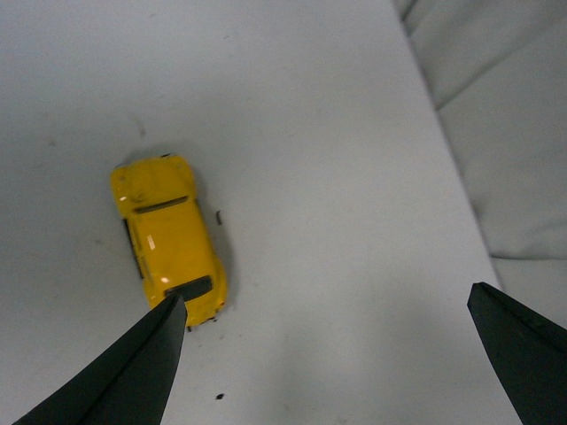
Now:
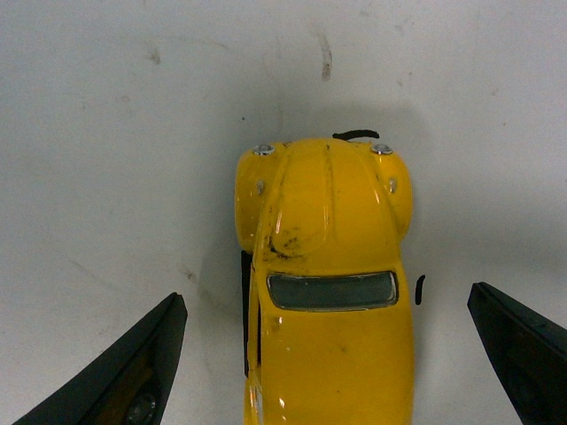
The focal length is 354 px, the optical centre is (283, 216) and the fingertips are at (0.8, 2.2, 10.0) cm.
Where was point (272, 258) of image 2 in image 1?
[134, 203]
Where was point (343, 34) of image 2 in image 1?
[145, 116]
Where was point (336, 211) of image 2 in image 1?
[155, 178]
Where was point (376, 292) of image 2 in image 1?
[180, 202]
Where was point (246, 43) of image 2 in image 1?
[100, 129]
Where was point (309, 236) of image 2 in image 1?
[147, 191]
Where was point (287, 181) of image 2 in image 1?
[133, 174]
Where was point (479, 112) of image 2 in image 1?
[219, 135]
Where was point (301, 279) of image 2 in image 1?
[148, 207]
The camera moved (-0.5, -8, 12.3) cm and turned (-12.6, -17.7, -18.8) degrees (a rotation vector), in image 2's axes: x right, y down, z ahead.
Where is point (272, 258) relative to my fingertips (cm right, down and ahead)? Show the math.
In image 1: (134, 203)
Lens distortion: small
Corrected for the turn = (134, 203) rotated by (12.6, 17.7, 18.8) degrees = (270, 99)
Shift in y = 99 - 258 = -159 px
Pixels from centre = 99 - 216 = -117 px
Depth = (focal length * move down - pixels from centre * move ahead) / shift = (354 * (-8) - (-117) * 12.3) / (-159) = (-2832 - (-1439.1)) / (-159) = -1392.9 / (-159) = 8.8 cm
Right of the camera = (x - centre x) * depth / focal length = (272 - 283) * 8.8 / 354 = -0.3 cm
Down from the camera = (y - centre y) * depth / focal length = (258 - 216) * 8.8 / 354 = 1.0 cm
Offset = (right, down, depth) - fingertips = (-0.3, 1.0, 8.8) - (0.8, 2.2, 10.0) = (-1.1, -1.2, -1.2) cm
Between the fingers? maybe
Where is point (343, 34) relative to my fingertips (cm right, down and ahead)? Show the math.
In image 1: (145, 116)
Lens distortion: small
Corrected for the turn = (145, 116) rotated by (12.6, 17.7, 18.8) degrees = (305, 10)
Shift in x = 305 - 343 = -38 px
Pixels from centre = 305 - 283 = 22 px
Depth = (focal length * move right - pixels from centre * move ahead) / shift = (354 * (-0.5) - 22 * 12.3) / (-38) = (-177 - 270.6) / (-38) = -447.6 / (-38) = 11.8 cm
Right of the camera = (x - centre x) * depth / focal length = (343 - 283) * 11.8 / 354 = 2.0 cm
Down from the camera = (y - centre y) * depth / focal length = (34 - 216) * 11.8 / 354 = -6.1 cm
Offset = (right, down, depth) - fingertips = (2.0, -6.1, 11.8) - (0.8, 2.2, 10.0) = (1.2, -8.3, 1.8) cm
Between the fingers? no
